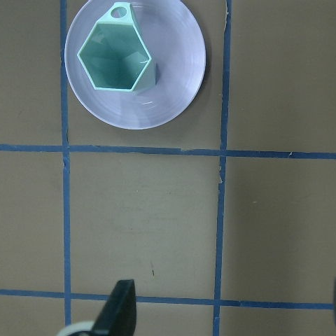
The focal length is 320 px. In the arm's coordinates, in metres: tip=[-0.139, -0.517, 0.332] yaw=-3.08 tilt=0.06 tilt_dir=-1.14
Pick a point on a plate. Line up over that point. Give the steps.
Plate: at (173, 87)
Where the gripper would land: (221, 192)
Error right in the picture ≈ -0.068 m
Error up in the picture ≈ 0.160 m
Picture right, in the arm's axes = (cos(yaw), sin(yaw)) = (cos(-3.08), sin(-3.08)) = (-0.998, -0.062)
Picture up, in the arm's axes = (-sin(yaw), cos(yaw)) = (0.062, -0.998)
Move = error right * picture right + error up * picture up = -0.068 * (-0.998, -0.062) + 0.160 * (0.062, -0.998) = (0.078, -0.155) m
Target = tip + move = (-0.139, -0.517) + (0.078, -0.155) = (-0.061, -0.672) m
Length of the move = sqrt(0.078^2 + (-0.155)^2) = 0.174 m
Lined up already (within 0.02 m)? 0.174 >= 0.02, so no
